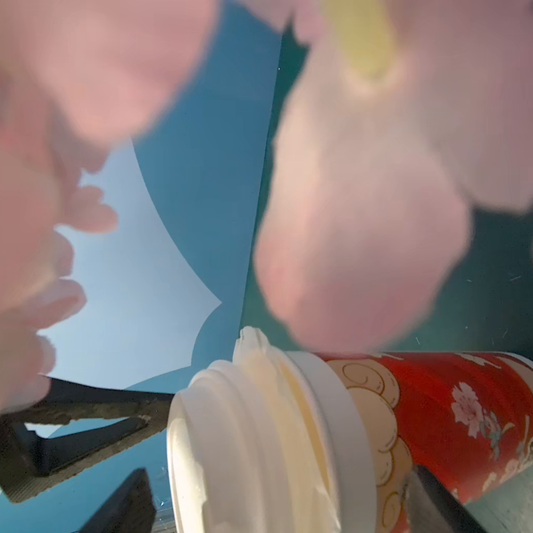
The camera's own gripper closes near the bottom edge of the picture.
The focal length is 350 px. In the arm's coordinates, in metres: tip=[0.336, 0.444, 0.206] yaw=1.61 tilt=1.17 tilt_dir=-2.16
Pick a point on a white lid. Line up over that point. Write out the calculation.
White lid: pixel (218, 486)
Going straight down, the gripper lands at: (309, 493)
Error right in the picture ≈ -0.010 m
Error up in the picture ≈ 0.002 m
Picture right, in the arm's axes = (cos(yaw), sin(yaw)) = (cos(1.61), sin(1.61)) = (-0.039, 0.999)
Picture up, in the arm's axes = (-sin(yaw), cos(yaw)) = (-0.999, -0.039)
Move = error right × picture right + error up × picture up = -0.010 × (-0.039, 0.999) + 0.002 × (-0.999, -0.039) = (-0.002, -0.010) m
Target = tip + move = (0.336, 0.444) + (-0.002, -0.010) = (0.334, 0.434) m
Distance to move = √((-0.002)² + (-0.010)²) = 0.010 m
Lined up to begin with (within 0.02 m)? 0.010 < 0.02, so yes
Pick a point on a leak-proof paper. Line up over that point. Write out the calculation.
Leak-proof paper: pixel (293, 400)
Going straight down, the gripper lands at: (309, 493)
Error right in the picture ≈ -0.008 m
Error up in the picture ≈ 0.023 m
Picture right, in the arm's axes = (cos(yaw), sin(yaw)) = (cos(1.61), sin(1.61)) = (-0.039, 0.999)
Picture up, in the arm's axes = (-sin(yaw), cos(yaw)) = (-0.999, -0.039)
Move = error right × picture right + error up × picture up = -0.008 × (-0.039, 0.999) + 0.023 × (-0.999, -0.039) = (-0.023, -0.009) m
Target = tip + move = (0.336, 0.444) + (-0.023, -0.009) = (0.313, 0.435) m
Distance to move = √((-0.023)² + (-0.009)²) = 0.025 m
Lined up to begin with (within 0.02 m)? 0.025 ≥ 0.02, so no
